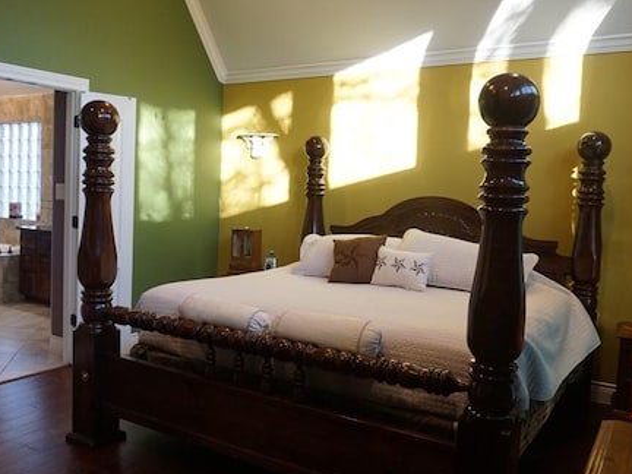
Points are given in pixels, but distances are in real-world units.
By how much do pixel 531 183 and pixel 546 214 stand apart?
23 centimetres

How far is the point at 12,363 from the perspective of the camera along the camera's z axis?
4.14 meters

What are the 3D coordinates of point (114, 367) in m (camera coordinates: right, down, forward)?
(-0.98, 0.64, 2.79)

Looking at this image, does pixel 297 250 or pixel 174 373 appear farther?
pixel 297 250

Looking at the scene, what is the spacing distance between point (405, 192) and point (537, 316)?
204cm

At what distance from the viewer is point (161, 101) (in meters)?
4.74

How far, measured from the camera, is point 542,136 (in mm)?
4014

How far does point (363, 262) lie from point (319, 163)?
1288 millimetres

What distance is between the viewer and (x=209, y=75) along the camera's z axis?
5234 millimetres

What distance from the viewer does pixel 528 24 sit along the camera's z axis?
391 cm

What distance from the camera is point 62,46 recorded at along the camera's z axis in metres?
3.91

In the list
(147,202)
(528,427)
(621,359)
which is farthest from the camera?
(147,202)

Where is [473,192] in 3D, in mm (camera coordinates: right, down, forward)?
(1124, -322, 4231)

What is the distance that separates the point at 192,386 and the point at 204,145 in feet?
10.2

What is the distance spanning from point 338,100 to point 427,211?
1.25 m

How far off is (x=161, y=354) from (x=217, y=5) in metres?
3.26

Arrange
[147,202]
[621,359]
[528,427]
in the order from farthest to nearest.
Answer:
[147,202] > [621,359] > [528,427]

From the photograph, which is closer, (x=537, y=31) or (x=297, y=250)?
(x=537, y=31)

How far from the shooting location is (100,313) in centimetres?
280

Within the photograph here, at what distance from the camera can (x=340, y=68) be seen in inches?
187

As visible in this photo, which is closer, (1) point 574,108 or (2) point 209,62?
(1) point 574,108

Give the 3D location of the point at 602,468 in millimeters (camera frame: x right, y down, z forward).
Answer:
(556, 452, 1170)

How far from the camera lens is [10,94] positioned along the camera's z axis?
284 inches
